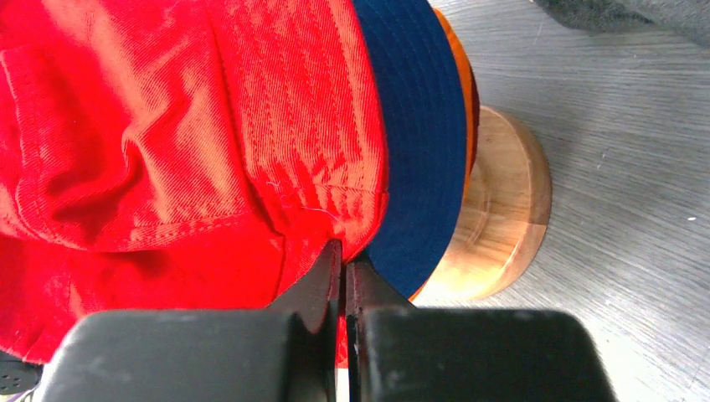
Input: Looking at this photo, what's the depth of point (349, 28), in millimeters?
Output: 105
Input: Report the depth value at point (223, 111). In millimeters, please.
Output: 121
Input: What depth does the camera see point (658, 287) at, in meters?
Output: 0.180
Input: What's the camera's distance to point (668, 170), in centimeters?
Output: 18.1
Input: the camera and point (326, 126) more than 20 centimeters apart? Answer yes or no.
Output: no
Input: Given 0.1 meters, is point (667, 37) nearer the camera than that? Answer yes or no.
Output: no
